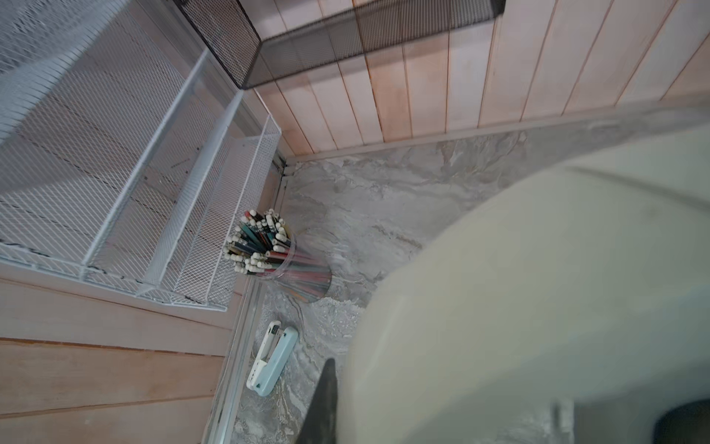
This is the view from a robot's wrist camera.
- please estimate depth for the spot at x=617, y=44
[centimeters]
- 38.2cm.
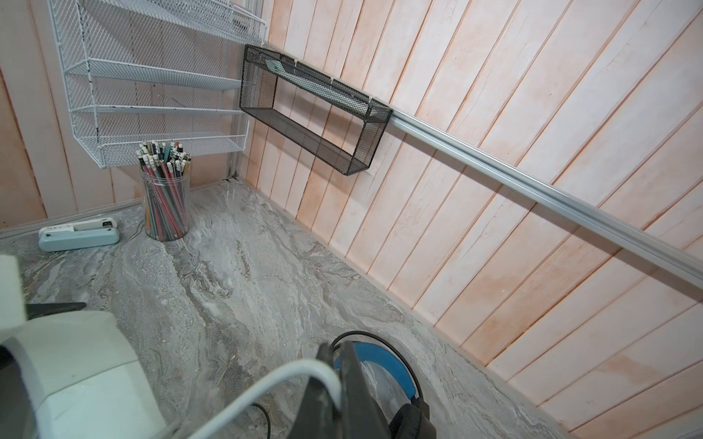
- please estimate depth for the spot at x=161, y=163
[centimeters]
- 44.9cm.
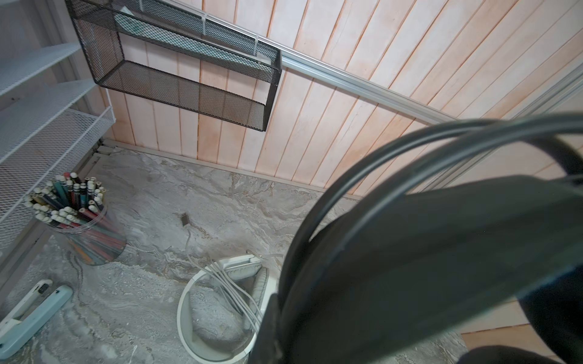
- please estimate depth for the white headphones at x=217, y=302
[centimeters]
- 46.5cm.
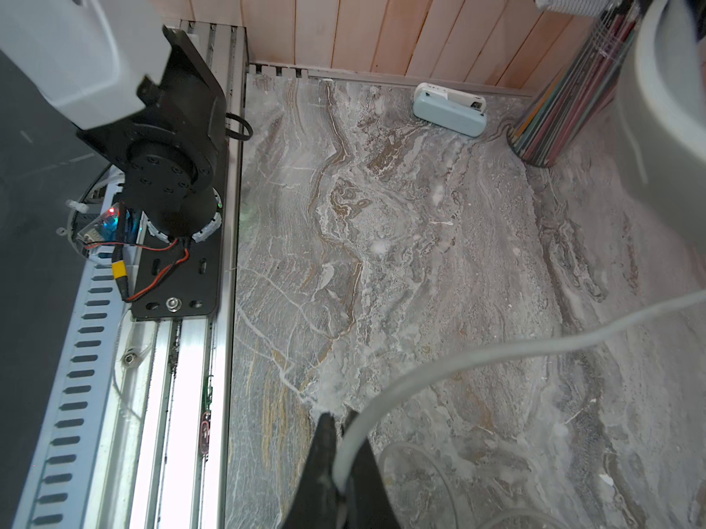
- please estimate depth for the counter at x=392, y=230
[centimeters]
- 34.4cm.
